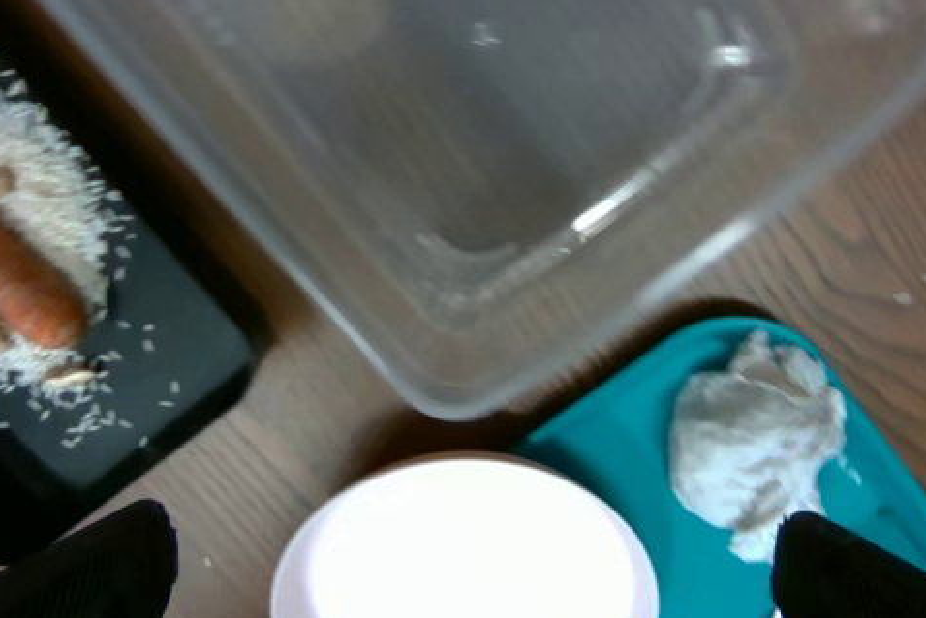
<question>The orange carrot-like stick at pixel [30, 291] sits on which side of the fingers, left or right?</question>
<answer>Left</answer>
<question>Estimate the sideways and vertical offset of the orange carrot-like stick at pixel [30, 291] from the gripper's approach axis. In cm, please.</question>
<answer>20cm left and 4cm down</answer>
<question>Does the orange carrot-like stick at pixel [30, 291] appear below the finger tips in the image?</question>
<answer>No</answer>
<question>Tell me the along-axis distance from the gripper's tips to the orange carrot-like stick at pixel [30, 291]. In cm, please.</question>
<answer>~18cm</answer>
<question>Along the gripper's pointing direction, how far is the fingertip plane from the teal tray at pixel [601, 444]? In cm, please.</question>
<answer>~18cm</answer>
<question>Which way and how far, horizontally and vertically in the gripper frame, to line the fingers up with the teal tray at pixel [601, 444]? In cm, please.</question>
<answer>6cm right and 12cm down</answer>
